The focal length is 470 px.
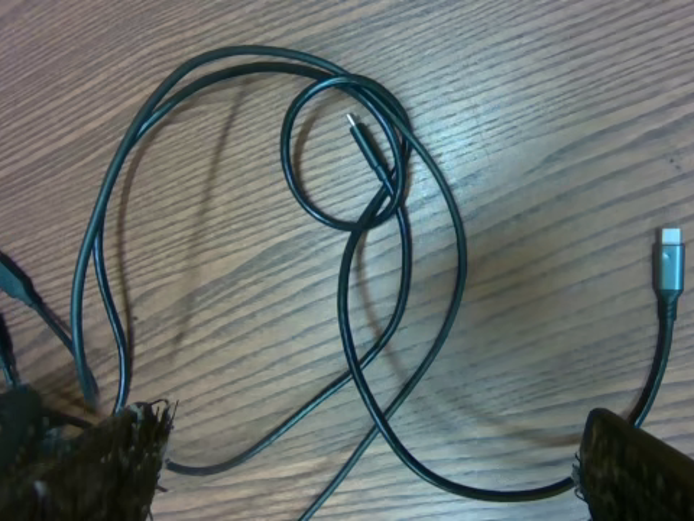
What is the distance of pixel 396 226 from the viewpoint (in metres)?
0.237

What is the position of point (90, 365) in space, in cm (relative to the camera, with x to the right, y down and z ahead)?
(-15.6, 6.4, 29.6)

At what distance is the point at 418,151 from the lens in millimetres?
227

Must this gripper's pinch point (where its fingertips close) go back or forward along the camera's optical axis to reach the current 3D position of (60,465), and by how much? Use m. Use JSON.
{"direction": "back", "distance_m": 0.027}

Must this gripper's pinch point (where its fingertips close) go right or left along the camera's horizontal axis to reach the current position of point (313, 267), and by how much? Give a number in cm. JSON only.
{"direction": "left", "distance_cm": 2.4}

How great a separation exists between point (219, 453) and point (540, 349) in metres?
0.191

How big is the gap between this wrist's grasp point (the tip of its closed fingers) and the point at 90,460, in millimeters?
50

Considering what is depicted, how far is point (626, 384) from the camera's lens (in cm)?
21.6

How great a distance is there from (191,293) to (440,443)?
16.0 cm

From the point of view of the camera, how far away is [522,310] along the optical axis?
0.225m

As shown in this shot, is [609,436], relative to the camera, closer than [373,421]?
Yes

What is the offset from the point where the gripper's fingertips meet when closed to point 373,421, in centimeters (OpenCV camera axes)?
(0.8, 5.0, 15.1)

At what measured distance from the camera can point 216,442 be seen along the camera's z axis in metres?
0.279

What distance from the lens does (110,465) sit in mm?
76

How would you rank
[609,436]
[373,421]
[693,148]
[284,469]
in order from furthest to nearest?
[284,469], [373,421], [693,148], [609,436]

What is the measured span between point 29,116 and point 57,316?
0.120 m

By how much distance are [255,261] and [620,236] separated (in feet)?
0.607

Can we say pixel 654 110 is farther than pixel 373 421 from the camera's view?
No

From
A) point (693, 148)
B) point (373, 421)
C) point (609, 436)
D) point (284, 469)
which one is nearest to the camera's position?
point (609, 436)

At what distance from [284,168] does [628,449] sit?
20.4cm

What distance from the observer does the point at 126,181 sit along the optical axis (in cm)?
27.5

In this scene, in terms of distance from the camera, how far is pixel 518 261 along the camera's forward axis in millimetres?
223

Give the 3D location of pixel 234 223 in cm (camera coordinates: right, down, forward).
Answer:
(-6.0, -2.0, 26.0)

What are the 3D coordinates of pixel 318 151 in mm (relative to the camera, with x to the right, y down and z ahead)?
(-14, -56, 244)

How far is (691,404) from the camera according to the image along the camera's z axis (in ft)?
0.687

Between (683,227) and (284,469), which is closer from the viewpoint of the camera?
(683,227)

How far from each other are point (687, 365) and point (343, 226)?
7.02 inches
